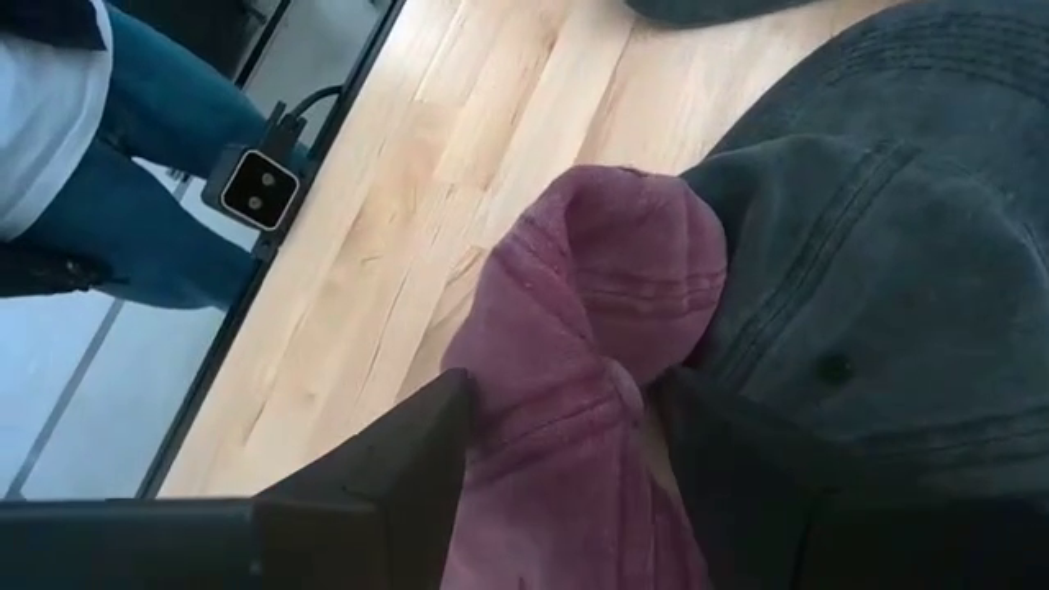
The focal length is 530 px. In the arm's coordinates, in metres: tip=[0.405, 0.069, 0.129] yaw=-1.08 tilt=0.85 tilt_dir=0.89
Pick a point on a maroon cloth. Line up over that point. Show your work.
Maroon cloth: at (581, 535)
Going straight down, the gripper lands at: (571, 388)
Gap right in the picture ≈ -0.002 m
Gap up in the picture ≈ -0.027 m
Picture right, in the arm's axes = (cos(yaw), sin(yaw)) = (cos(-1.08), sin(-1.08)) = (0.471, -0.882)
Picture up, in the arm's axes = (-sin(yaw), cos(yaw)) = (0.882, 0.471)
Move = gap right * picture right + gap up * picture up = -0.002 * (0.471, -0.882) + (-0.027) * (0.882, 0.471) = (-0.025, -0.011) m
Goal = tip + move = (0.405, 0.069) + (-0.025, -0.011) = (0.380, 0.058) m
Length of the move = sqrt((-0.025)^2 + (-0.011)^2) = 0.027 m
Lined up before the move (within 0.02 m)? 0.027 >= 0.02, so no
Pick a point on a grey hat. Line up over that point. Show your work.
Grey hat: at (872, 182)
Going straight down, the gripper lands at: (571, 388)
Gap right in the picture ≈ 0.078 m
Gap up in the picture ≈ 0.073 m
Picture right, in the arm's axes = (cos(yaw), sin(yaw)) = (cos(-1.08), sin(-1.08)) = (0.471, -0.882)
Picture up, in the arm's axes = (-sin(yaw), cos(yaw)) = (0.882, 0.471)
Move = gap right * picture right + gap up * picture up = 0.078 * (0.471, -0.882) + 0.073 * (0.882, 0.471) = (0.101, -0.034) m
Goal = tip + move = (0.405, 0.069) + (0.101, -0.034) = (0.506, 0.035) m
Length of the move = sqrt(0.101^2 + (-0.034)^2) = 0.107 m
Lined up before the move (within 0.02 m)? 0.107 >= 0.02, so no
